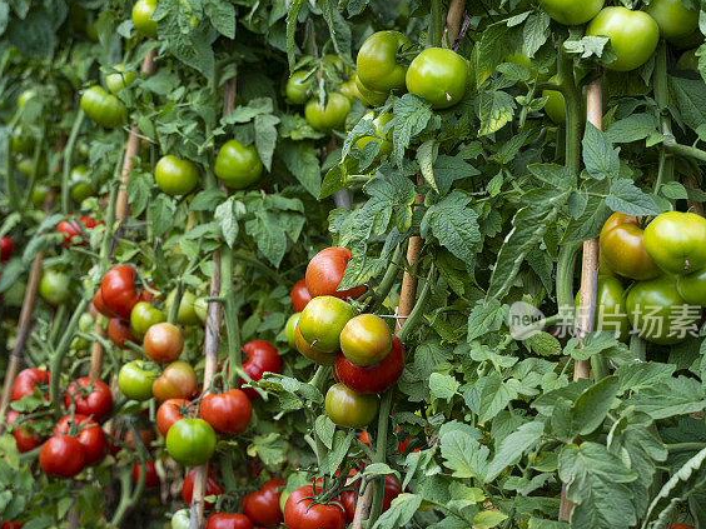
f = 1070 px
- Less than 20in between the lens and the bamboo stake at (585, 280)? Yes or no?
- No.
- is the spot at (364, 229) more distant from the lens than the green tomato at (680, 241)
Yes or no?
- Yes.
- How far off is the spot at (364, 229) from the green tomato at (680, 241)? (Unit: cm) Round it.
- About 31cm.
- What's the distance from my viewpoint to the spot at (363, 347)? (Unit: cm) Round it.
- About 109cm.
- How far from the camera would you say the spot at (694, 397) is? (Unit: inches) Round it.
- About 39in.
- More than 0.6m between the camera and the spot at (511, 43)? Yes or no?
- Yes.
